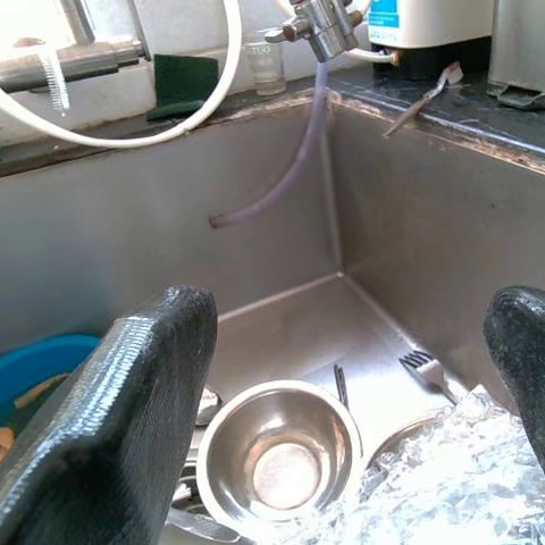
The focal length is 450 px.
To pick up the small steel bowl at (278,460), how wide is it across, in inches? 5.0 inches wide.
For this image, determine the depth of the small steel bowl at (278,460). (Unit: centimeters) I'd estimate 38.6 centimeters.
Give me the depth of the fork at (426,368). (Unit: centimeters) It's 43.1 centimeters away.
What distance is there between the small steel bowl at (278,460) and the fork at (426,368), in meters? 0.159 meters or so.
